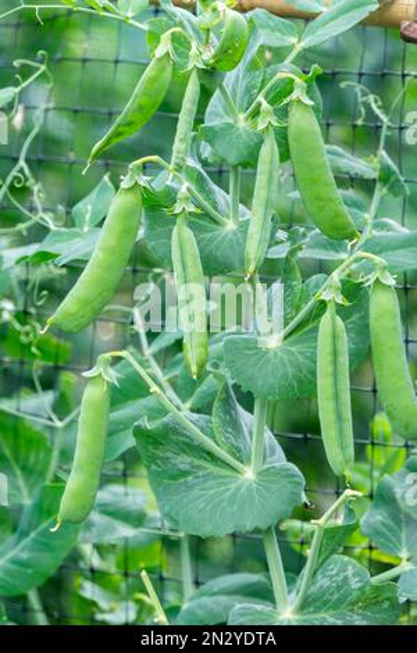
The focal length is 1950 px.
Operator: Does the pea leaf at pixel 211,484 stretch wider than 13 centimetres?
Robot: no
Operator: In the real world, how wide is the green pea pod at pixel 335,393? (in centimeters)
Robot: 1.3 centimetres
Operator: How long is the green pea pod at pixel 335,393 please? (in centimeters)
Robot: 7.1 centimetres
